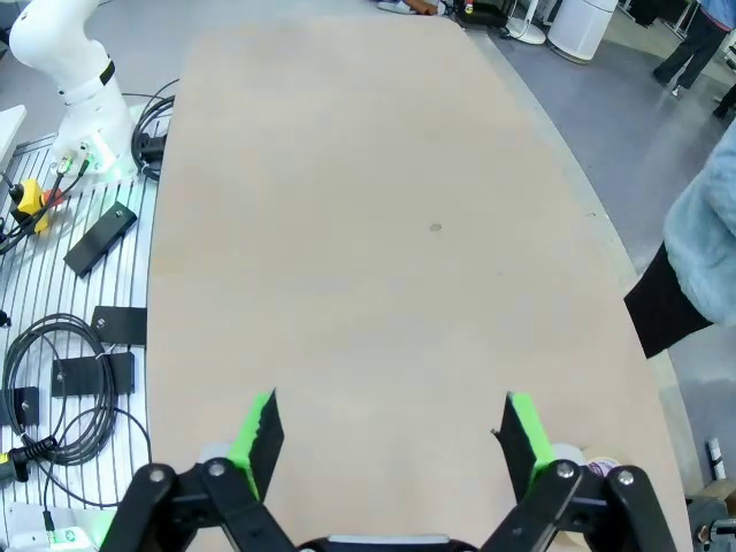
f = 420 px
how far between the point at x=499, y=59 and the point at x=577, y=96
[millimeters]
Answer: around 572mm
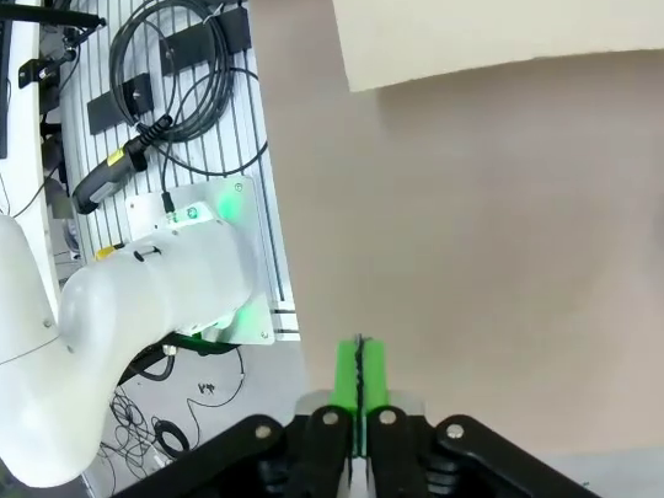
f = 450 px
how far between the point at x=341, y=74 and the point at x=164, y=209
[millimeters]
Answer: around 380mm
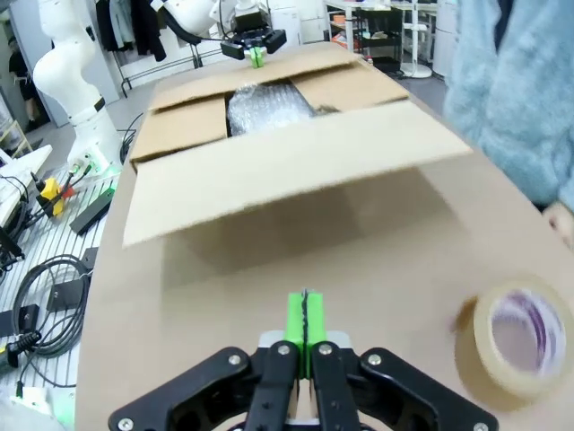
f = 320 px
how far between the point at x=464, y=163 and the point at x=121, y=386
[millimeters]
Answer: around 521mm
